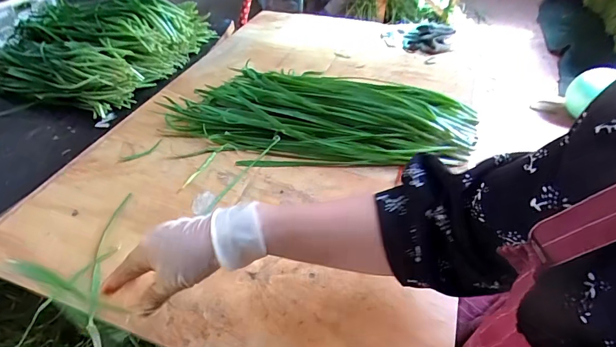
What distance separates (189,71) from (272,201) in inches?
16.92

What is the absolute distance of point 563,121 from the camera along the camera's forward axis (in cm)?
171.0

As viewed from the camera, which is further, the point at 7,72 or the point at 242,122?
the point at 7,72

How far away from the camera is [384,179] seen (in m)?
0.56

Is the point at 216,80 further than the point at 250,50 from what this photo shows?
No

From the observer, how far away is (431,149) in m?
0.57

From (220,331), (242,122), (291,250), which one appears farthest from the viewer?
(242,122)

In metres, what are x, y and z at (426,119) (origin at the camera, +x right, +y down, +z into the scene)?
(0.189, -0.086, 0.580)

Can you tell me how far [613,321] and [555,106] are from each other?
191.5 centimetres

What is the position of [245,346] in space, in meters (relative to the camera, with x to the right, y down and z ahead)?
(-0.064, 0.179, 0.376)

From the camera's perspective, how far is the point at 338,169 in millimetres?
574

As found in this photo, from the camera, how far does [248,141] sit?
0.61 meters

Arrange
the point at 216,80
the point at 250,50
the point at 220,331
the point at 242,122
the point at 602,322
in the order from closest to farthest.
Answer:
the point at 602,322 → the point at 220,331 → the point at 242,122 → the point at 216,80 → the point at 250,50

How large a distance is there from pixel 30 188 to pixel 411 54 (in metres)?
0.83

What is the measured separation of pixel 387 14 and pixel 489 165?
2630mm

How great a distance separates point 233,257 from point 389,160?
1.108ft

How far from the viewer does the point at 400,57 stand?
34.77 inches

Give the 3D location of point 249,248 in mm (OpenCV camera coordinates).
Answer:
(-49, 63, 307)

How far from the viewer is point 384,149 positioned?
0.57 metres

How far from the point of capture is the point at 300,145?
60.3cm

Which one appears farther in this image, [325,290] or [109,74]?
[109,74]

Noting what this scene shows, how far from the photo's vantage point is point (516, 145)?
240.3 cm

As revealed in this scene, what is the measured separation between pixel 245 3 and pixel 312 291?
0.80 metres
